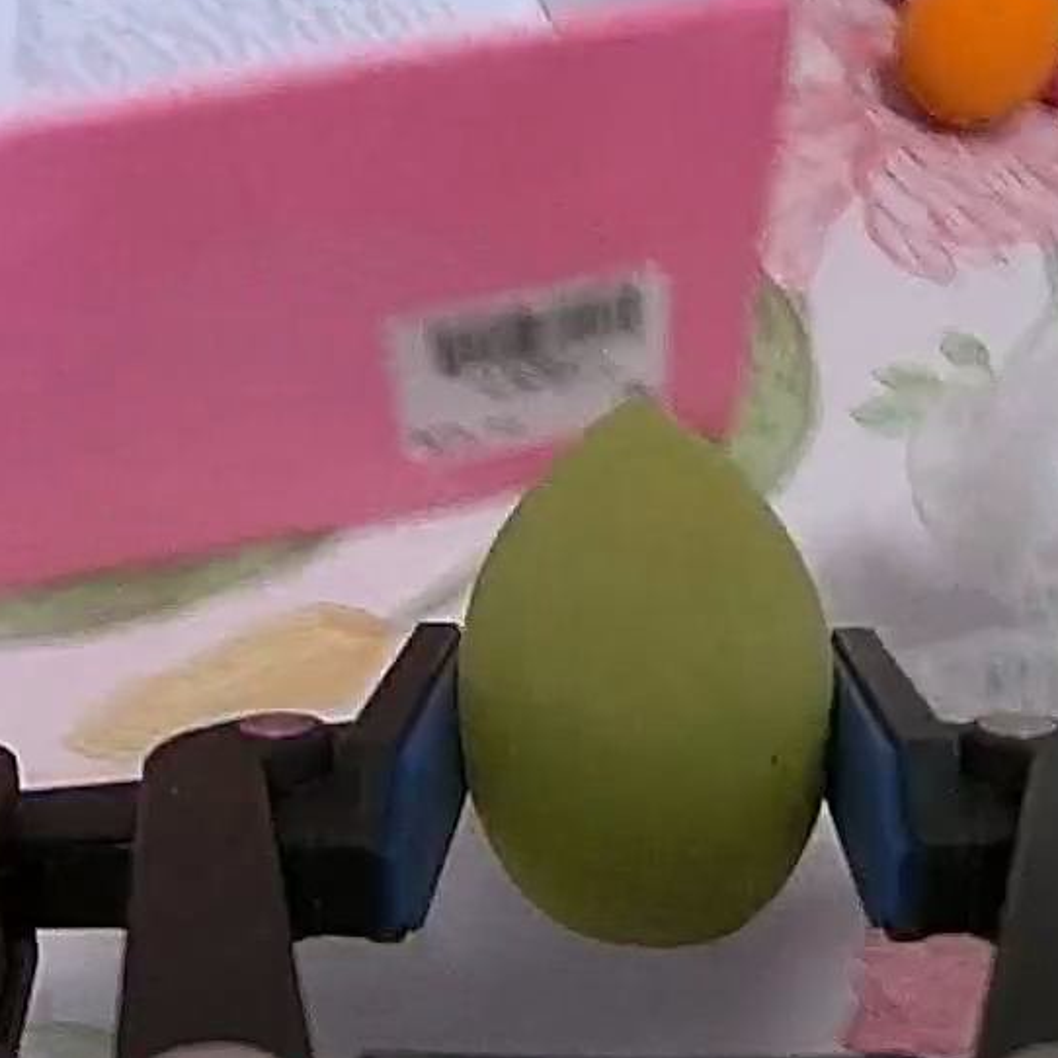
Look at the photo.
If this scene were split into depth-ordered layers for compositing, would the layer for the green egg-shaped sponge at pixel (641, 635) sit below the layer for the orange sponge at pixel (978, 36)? No.
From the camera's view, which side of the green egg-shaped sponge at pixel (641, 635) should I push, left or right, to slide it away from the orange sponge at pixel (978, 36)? Right.
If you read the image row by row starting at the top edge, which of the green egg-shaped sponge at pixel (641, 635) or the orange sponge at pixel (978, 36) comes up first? The orange sponge.
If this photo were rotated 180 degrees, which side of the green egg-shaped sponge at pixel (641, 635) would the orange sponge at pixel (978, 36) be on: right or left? Left.
